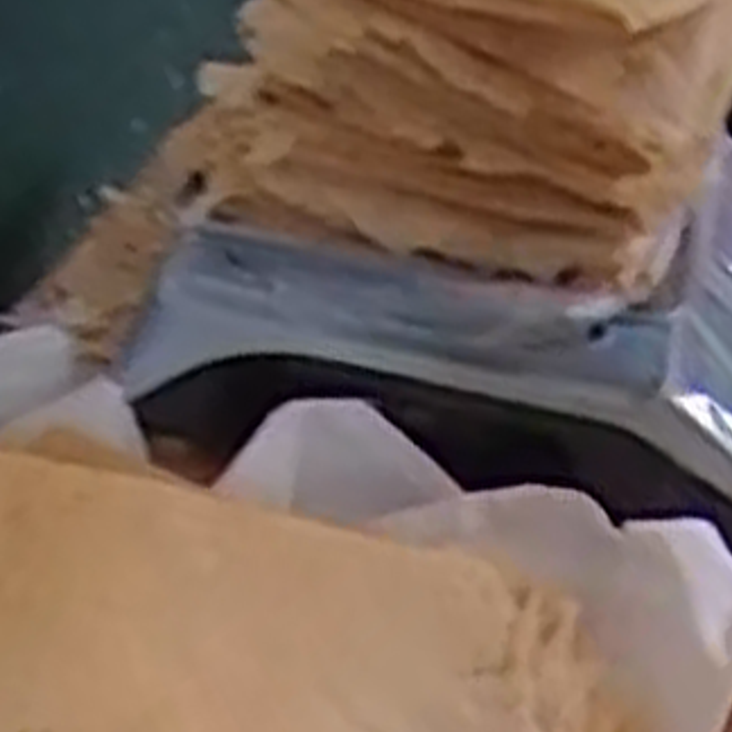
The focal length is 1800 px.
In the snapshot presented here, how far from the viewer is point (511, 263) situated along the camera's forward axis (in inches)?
30.62

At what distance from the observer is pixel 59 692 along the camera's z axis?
60.0cm

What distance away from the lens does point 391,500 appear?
0.768 m

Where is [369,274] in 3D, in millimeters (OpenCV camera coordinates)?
(1, -40, 793)

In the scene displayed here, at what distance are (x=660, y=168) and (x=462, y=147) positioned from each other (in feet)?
0.264

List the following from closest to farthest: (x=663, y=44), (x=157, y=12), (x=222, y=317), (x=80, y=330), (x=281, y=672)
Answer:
(x=281, y=672) < (x=663, y=44) < (x=222, y=317) < (x=80, y=330) < (x=157, y=12)

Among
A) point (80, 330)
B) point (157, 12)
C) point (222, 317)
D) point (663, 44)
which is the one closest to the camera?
point (663, 44)

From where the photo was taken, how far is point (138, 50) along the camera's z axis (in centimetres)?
133.7

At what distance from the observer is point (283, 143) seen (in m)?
0.768

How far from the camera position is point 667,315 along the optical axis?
806mm

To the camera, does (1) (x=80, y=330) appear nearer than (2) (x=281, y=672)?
No

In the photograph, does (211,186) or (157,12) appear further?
(157,12)

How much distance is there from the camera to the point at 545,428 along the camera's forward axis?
82.4 cm

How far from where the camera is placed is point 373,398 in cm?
81.7

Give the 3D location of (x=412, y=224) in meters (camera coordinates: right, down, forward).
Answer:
(0.020, -0.061, 0.782)

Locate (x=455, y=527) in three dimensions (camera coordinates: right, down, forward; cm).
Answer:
(3.6, 6.6, 74.9)

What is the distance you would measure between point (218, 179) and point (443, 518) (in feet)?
0.612

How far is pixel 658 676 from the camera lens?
688 mm

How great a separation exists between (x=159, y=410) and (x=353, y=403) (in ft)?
0.345

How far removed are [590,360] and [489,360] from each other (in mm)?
44

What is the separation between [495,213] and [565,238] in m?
0.031

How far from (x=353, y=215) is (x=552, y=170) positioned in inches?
3.66

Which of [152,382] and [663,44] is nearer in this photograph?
[663,44]
